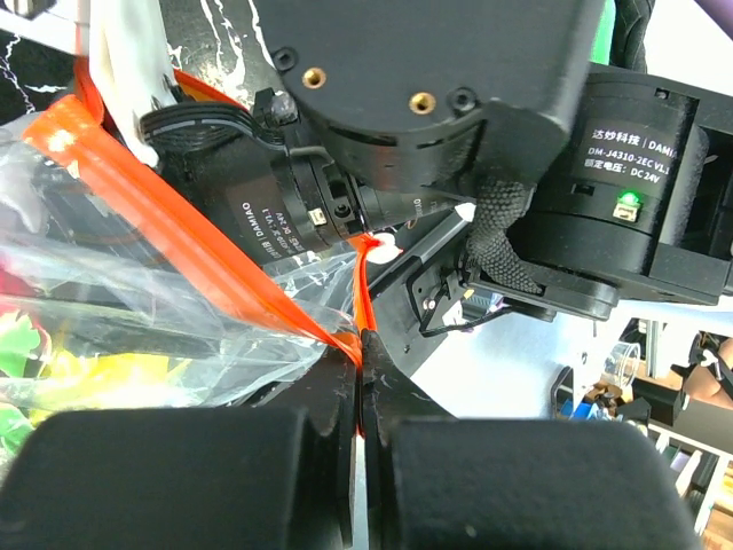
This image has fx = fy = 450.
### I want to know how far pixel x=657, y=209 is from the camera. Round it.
6 inches

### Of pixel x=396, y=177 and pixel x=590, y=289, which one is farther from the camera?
Pixel x=590, y=289

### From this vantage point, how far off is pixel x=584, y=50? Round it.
3 inches

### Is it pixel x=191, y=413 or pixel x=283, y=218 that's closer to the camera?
Pixel x=191, y=413

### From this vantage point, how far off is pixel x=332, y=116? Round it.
3 inches

